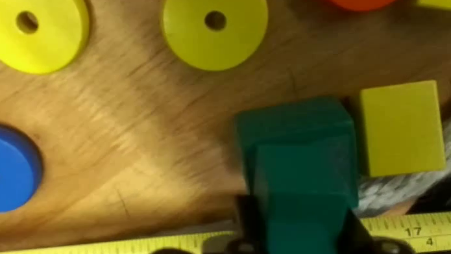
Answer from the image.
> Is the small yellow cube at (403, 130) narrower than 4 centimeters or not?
Yes.
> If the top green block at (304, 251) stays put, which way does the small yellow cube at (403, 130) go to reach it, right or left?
left
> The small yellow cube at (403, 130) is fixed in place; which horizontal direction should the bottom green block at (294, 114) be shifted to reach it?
right
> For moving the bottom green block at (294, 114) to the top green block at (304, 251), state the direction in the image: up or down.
down
